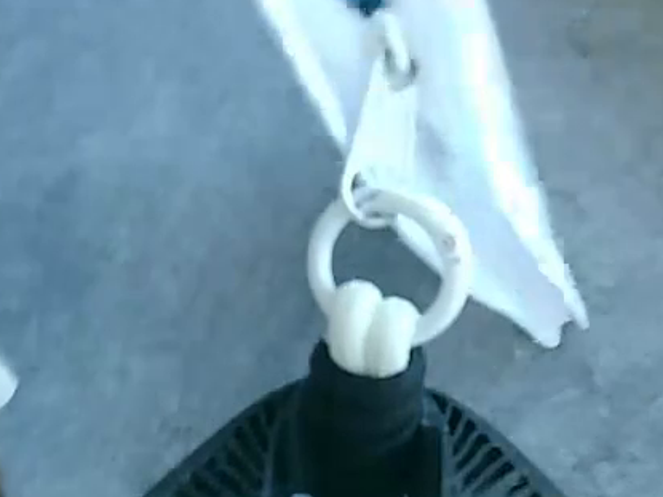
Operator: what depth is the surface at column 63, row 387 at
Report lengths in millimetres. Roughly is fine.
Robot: 243
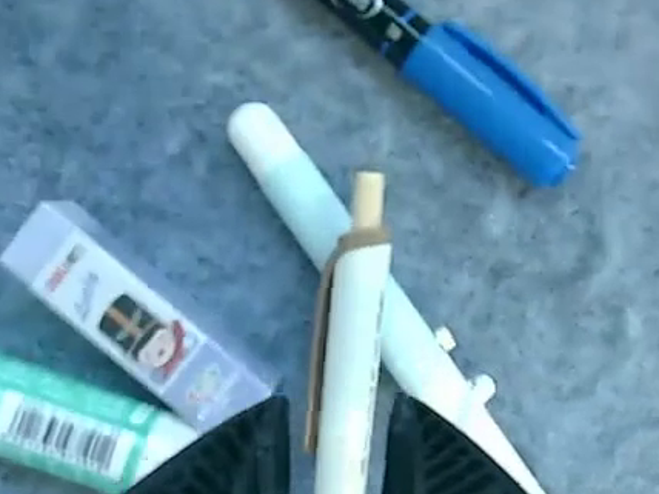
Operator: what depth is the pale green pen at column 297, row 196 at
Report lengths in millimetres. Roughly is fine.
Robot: 146
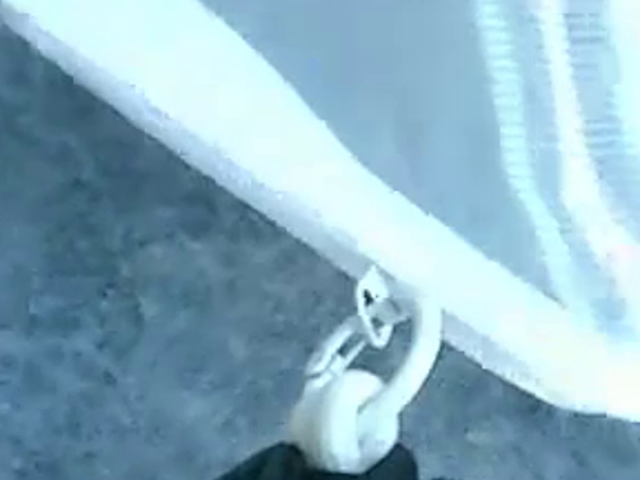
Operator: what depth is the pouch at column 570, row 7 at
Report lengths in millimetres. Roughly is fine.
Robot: 182
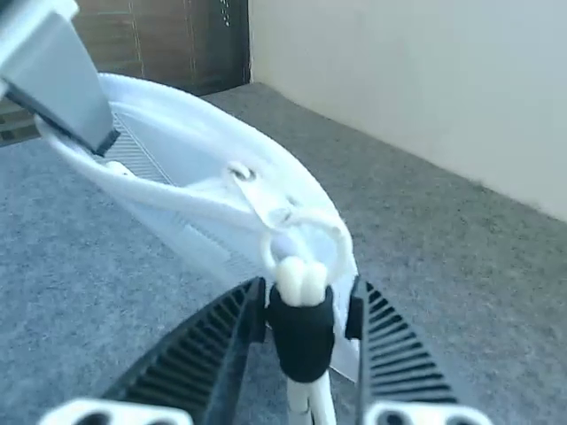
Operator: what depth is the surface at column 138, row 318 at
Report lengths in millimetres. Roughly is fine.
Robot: 299
